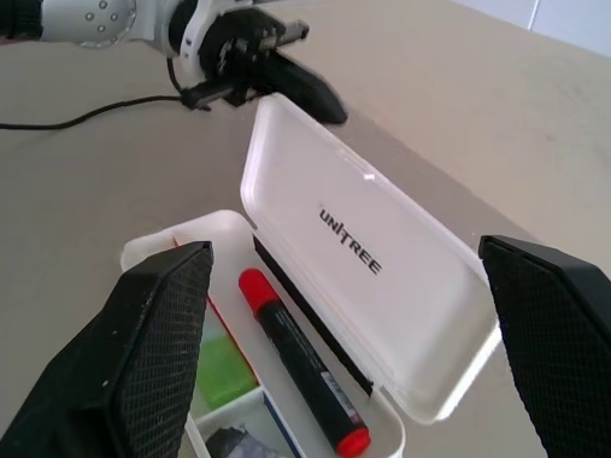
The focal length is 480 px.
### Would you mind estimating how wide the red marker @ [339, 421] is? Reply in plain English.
For the red marker @ [339, 421], the width is 0.7 inches.

